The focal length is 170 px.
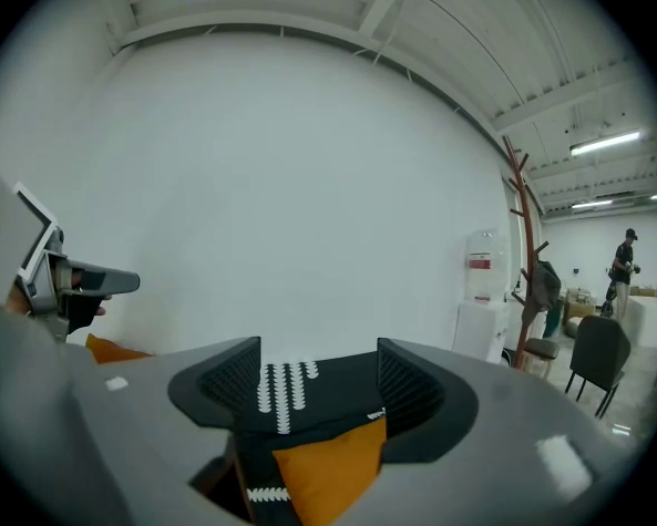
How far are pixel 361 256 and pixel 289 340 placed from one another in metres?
0.471

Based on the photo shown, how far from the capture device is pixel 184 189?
0.497 m

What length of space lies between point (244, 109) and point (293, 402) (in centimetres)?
130.2

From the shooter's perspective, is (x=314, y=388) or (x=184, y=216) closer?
(x=184, y=216)

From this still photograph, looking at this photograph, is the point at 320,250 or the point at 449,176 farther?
the point at 449,176

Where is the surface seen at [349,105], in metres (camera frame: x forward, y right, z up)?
(0.734, 0.132, 0.892)

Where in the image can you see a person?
(622, 269)

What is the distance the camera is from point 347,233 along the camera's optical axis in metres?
0.716

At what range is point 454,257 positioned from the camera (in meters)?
0.970

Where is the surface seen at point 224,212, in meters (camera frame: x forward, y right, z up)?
(0.555, -0.396, 0.194)

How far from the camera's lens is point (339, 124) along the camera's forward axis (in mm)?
711

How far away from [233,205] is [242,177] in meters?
0.122

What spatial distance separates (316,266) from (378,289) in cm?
31.9

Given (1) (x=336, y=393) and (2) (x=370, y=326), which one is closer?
(1) (x=336, y=393)

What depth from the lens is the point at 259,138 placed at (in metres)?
0.590

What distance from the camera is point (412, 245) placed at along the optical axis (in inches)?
33.05

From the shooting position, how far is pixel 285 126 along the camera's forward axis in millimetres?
624

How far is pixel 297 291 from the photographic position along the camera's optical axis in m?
0.647
